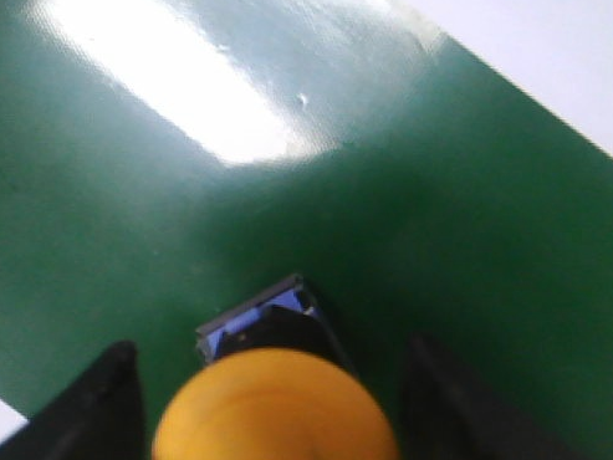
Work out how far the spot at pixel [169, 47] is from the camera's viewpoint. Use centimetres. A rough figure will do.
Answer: 16 centimetres
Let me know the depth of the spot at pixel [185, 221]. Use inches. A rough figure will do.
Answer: 6 inches
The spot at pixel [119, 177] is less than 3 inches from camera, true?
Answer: No
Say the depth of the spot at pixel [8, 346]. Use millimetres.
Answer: 164 millimetres
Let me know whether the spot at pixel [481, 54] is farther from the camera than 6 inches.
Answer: Yes
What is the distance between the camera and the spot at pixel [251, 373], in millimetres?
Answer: 98 millimetres
